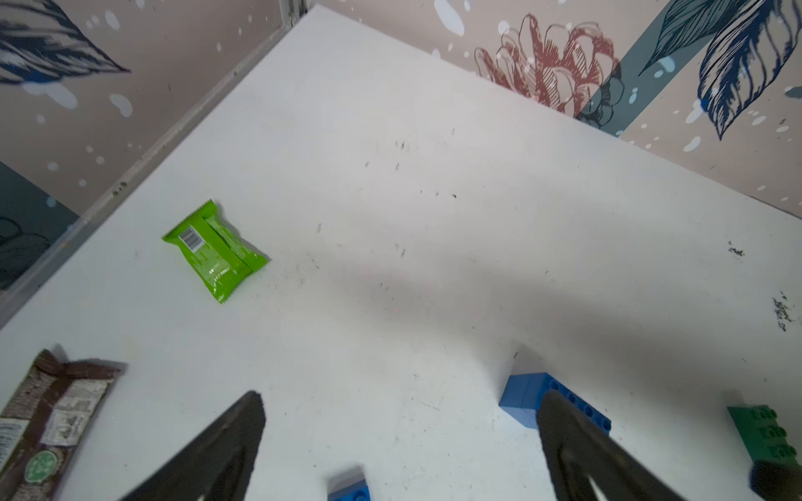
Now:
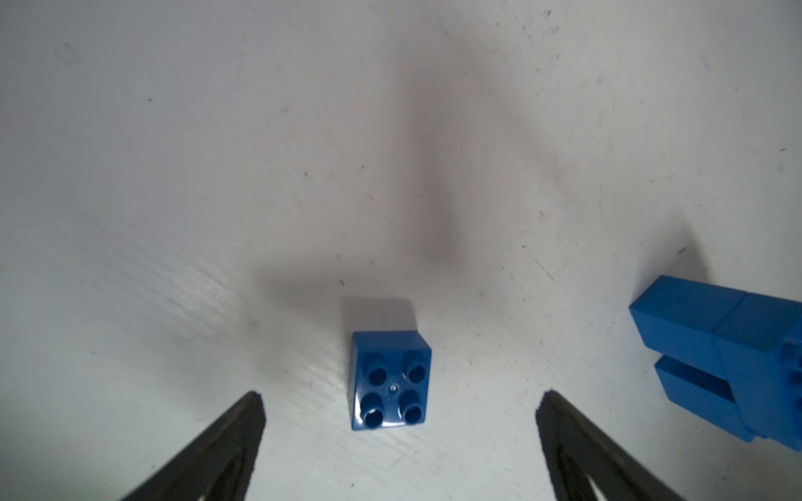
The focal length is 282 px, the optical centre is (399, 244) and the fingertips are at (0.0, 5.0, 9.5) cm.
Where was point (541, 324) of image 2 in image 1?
[444, 442]
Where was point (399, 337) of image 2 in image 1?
[355, 486]
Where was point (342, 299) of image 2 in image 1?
[317, 477]
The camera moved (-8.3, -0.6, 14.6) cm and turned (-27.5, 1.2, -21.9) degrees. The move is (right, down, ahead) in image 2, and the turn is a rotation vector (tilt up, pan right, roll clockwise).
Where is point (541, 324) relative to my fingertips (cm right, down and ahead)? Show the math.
In image 1: (444, 442)
Lens distortion: small
Corrected for the turn = (444, 442) rotated by (27.5, -1.2, 21.9) degrees = (390, 285)
Disparity in x = 390 - 541 = -151 px
Pixels from centre = 390 - 399 = -9 px
Depth = (focal length * move right - pixels from centre * move ahead) / disparity = (282 * (-8.3) - (-9) * 14.6) / (-151) = (-2340.6 - (-131.4)) / (-151) = -2209.2 / (-151) = 14.6 cm
Right of the camera ≈ 7.4 cm
Down from the camera ≈ 3.9 cm
Offset = (right, down, depth) - fingertips = (7.4, 3.9, 14.6) - (0.0, 5.0, 9.5) = (7.4, -1.1, 5.1) cm
Is that point where the fingertips would close? no
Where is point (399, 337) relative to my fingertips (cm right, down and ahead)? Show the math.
In image 1: (355, 486)
Lens distortion: small
Corrected for the turn = (355, 486) rotated by (27.5, -1.2, 21.9) degrees = (312, 287)
Disparity in x = 312 - 399 = -87 px
Pixels from centre = 312 - 399 = -87 px
Depth = (focal length * move right - pixels from centre * move ahead) / disparity = (282 * (-8.3) - (-87) * 14.6) / (-87) = (-2340.6 - (-1270.2)) / (-87) = -1070.4 / (-87) = 12.3 cm
Right of the camera ≈ 0.0 cm
Down from the camera ≈ 3.8 cm
Offset = (right, down, depth) - fingertips = (0.0, 3.8, 12.3) - (0.0, 5.0, 9.5) = (0.0, -1.2, 2.8) cm
Is that point where the fingertips would close? no
